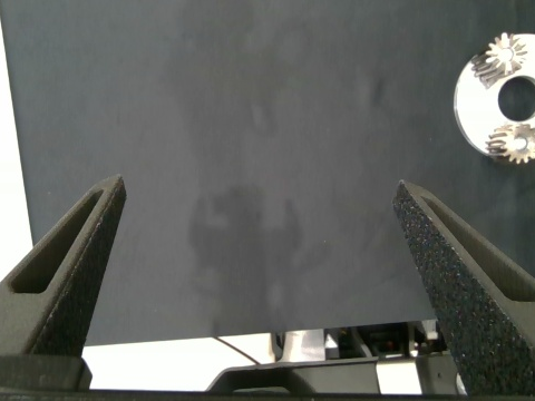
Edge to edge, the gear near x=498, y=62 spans 4 cm.
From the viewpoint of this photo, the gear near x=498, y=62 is 39 cm away.
